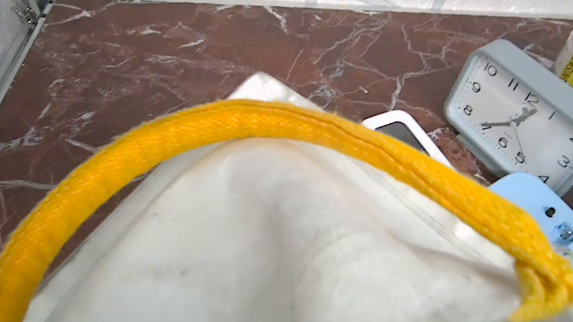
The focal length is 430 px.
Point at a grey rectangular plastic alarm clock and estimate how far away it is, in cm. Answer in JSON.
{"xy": [524, 121], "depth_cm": 44.0}
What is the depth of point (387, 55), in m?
0.575
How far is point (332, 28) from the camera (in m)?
0.599
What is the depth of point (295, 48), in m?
0.562
